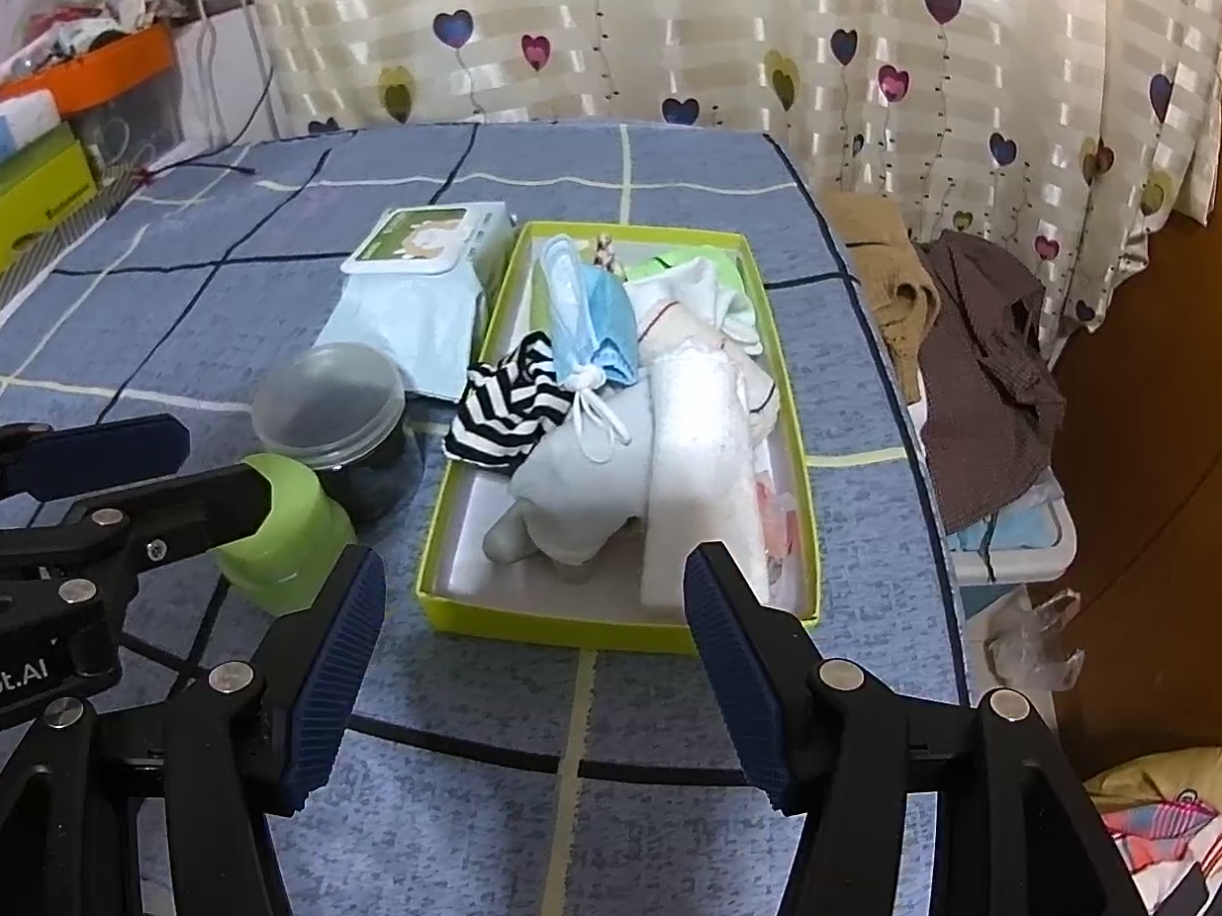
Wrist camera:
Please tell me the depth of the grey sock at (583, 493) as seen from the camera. 23.1 cm.
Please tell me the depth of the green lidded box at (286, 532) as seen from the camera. 20.8 cm.
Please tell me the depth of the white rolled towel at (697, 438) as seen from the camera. 22.1 cm.
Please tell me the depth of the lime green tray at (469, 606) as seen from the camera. 21.6 cm.
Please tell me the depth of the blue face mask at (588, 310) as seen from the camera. 25.9 cm.
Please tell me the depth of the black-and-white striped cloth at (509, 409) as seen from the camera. 25.7 cm.
